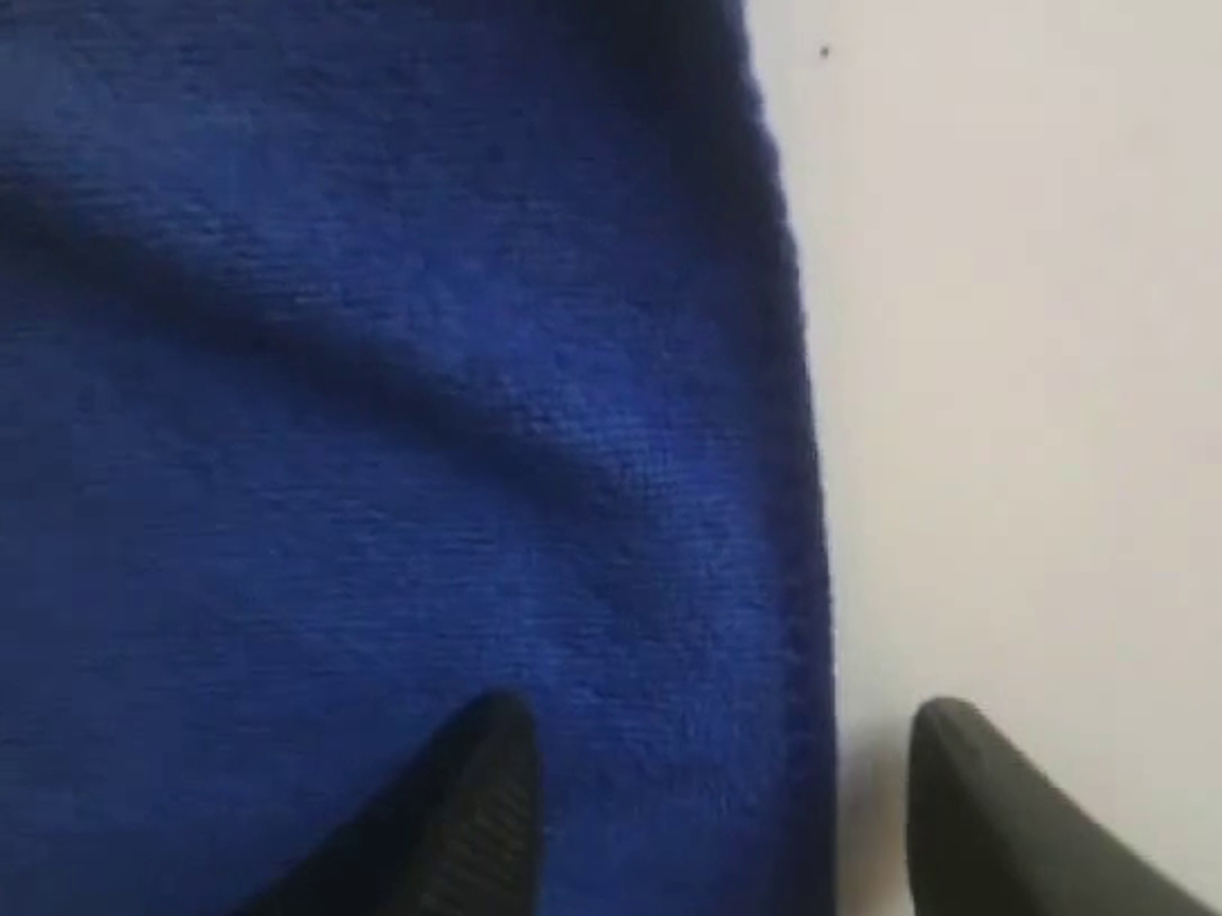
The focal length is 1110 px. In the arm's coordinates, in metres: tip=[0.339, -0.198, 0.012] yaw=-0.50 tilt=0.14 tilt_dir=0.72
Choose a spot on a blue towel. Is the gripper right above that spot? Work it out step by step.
Blue towel: pixel (401, 367)
Spot straight below the gripper: (728, 778)
Error right in the image ≈ -0.035 m
Error up in the image ≈ 0.045 m
Image right, in the arm's axes = (cos(yaw), sin(yaw)) = (cos(-0.50), sin(-0.50)) = (0.878, -0.479)
Image up, in the arm's axes = (-sin(yaw), cos(yaw)) = (0.479, 0.878)
Move = error right * image right + error up * image up = -0.035 * (0.878, -0.479) + 0.045 * (0.479, 0.878) = (-0.009, 0.056) m
Target = tip + move = (0.339, -0.198) + (-0.009, 0.056) = (0.330, -0.142) m
Distance to move = sqrt((-0.009)^2 + 0.056^2) = 0.057 m
Lined up (within 0.02 m)? 0.057 >= 0.02, so no
